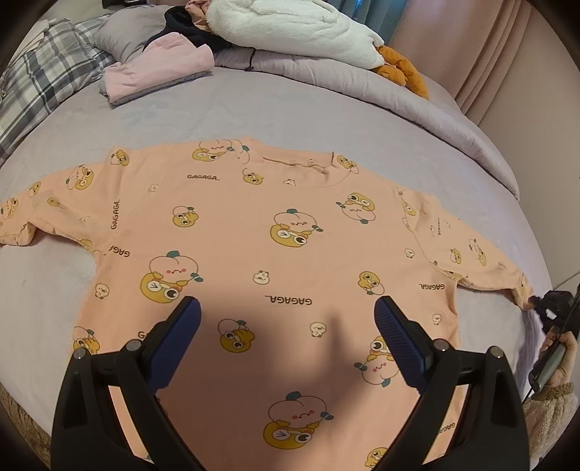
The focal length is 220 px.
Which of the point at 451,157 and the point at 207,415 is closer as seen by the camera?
the point at 207,415

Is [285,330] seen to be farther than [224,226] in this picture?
No

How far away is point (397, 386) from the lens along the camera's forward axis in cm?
13.7

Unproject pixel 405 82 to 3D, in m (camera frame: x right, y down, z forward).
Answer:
(0.397, -0.533, 0.553)

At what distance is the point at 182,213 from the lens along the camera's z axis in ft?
0.608

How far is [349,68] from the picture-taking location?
17.91 inches

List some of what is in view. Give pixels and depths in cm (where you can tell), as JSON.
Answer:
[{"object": "bed", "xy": [253, 108], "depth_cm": 33.1}, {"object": "folded pink garment", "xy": [159, 72], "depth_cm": 29.4}, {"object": "checked pillow", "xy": [47, 72]}, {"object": "shirt", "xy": [290, 224], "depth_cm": 20.6}]

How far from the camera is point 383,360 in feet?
0.489

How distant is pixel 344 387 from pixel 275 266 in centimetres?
11.1

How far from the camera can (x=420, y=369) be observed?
0.060 m

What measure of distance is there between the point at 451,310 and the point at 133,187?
36.4cm

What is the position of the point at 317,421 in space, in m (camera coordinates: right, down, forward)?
(0.019, 0.128, 0.114)

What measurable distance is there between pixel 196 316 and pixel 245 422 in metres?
0.082

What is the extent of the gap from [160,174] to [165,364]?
0.668 feet

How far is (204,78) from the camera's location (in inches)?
15.37

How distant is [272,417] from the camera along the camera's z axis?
0.364ft

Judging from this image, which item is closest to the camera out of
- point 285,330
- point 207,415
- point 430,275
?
point 207,415

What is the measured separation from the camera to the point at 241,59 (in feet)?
1.453
